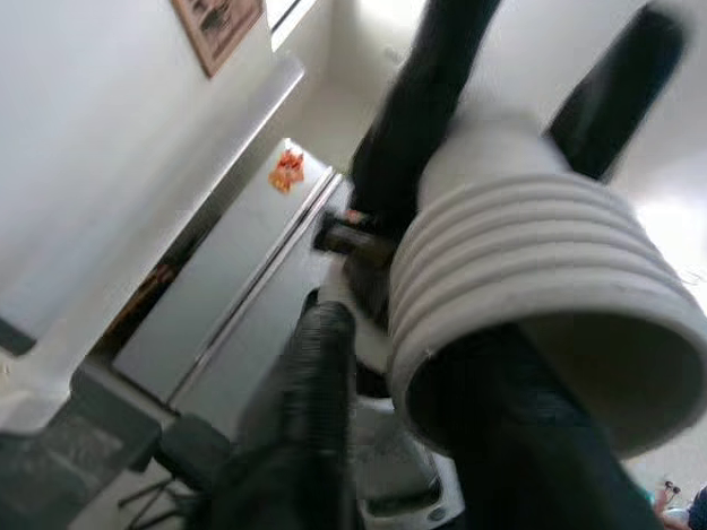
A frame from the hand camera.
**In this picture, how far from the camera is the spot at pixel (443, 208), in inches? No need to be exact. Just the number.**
3

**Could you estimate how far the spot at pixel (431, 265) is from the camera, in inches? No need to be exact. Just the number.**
3

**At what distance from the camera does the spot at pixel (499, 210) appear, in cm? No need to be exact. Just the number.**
7

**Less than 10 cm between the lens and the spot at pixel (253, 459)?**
Yes

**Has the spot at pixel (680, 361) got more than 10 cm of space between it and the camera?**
No

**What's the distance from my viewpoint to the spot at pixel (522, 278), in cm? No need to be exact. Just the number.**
6

